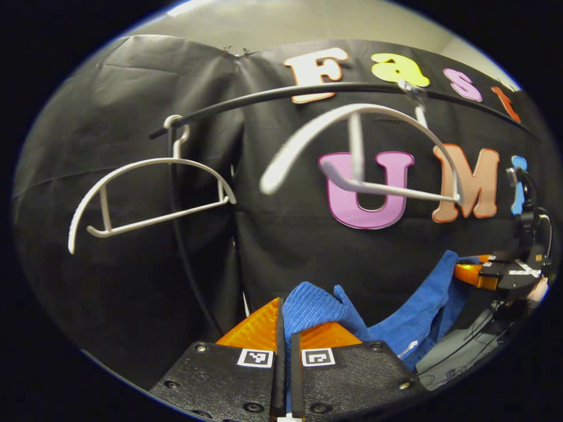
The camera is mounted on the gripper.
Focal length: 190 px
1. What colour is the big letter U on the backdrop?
The letter U is pinkish purple.
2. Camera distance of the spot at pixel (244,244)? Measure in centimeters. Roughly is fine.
~72 cm.
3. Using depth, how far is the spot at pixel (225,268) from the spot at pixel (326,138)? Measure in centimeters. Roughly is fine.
~64 cm.
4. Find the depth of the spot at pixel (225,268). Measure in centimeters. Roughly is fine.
~67 cm.
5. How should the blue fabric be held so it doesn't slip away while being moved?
Grip it firmly, without tearing it.
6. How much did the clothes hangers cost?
Can't tell from the photo.
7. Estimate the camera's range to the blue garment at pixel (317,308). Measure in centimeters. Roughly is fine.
~11 cm.
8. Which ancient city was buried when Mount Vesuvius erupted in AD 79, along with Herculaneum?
Pompeii
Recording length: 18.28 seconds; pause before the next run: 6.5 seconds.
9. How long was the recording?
The recording was 18.28 seconds long.
